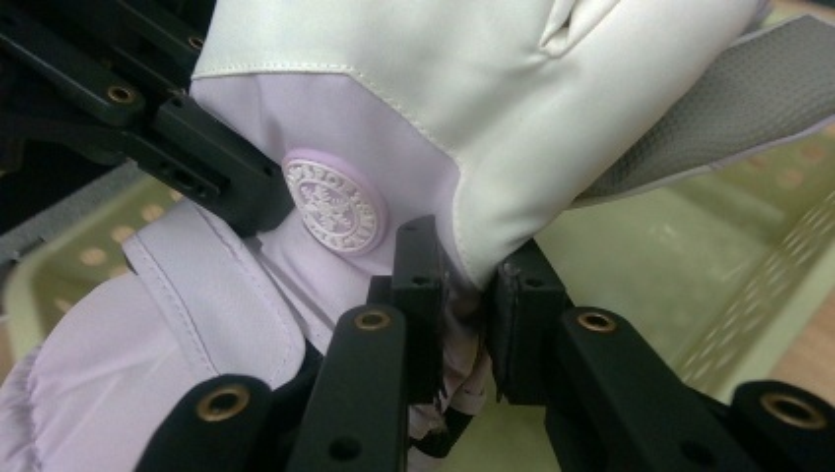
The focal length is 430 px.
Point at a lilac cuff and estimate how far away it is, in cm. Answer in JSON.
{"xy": [148, 333], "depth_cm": 10.4}
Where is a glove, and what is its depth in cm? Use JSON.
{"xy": [473, 89], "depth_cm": 7.7}
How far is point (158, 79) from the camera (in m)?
0.126
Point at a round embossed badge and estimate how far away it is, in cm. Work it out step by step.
Position in the image: (333, 207)
Endpoints: (287, 155), (375, 242)
Size in pixels = √((375 - 287)² + (242 - 155)²) = 124 px
Actual size ≈ 2.7 cm
Distance = focal length · actual size / size in pixels = 430 · 2.7 / 124 = 9.4 cm
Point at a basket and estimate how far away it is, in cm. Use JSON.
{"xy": [690, 286], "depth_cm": 20.0}
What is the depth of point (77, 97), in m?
0.096
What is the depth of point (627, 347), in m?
0.065
